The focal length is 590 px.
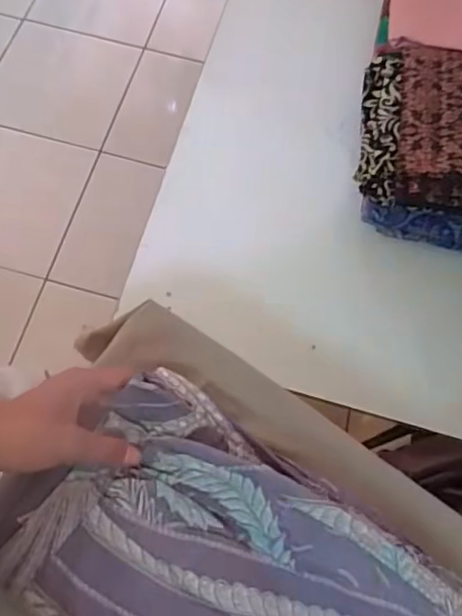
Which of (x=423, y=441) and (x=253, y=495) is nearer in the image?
(x=253, y=495)

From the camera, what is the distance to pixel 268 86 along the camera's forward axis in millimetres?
830

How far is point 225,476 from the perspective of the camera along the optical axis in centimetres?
51.6

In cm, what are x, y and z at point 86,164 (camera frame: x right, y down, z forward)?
(-40.9, -41.0, 160.0)

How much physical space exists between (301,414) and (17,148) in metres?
1.331

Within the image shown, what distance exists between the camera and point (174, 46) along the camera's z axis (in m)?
1.681

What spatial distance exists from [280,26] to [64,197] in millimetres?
897

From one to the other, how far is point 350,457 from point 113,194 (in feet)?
3.860

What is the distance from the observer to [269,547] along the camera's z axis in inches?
20.53

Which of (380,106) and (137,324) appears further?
(380,106)

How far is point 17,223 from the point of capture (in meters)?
1.541

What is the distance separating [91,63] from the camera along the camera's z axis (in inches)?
66.38

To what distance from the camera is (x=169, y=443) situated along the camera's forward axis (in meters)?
0.517

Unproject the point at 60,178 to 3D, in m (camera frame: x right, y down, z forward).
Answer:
(-0.481, -0.369, 1.594)

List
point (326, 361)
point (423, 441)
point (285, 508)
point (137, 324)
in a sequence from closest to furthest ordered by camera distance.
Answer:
point (285, 508)
point (137, 324)
point (326, 361)
point (423, 441)

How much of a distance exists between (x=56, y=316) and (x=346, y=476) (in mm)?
1054

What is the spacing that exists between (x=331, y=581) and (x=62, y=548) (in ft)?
0.708

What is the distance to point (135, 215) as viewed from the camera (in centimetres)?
152.7

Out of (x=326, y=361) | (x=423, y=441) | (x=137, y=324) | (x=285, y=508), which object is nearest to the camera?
(x=285, y=508)

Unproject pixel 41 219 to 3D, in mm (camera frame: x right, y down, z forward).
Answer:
(-511, -244, 1546)

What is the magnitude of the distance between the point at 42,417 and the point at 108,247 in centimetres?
110.4

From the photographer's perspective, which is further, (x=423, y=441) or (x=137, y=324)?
(x=423, y=441)

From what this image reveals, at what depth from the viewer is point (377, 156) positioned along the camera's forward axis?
729 millimetres
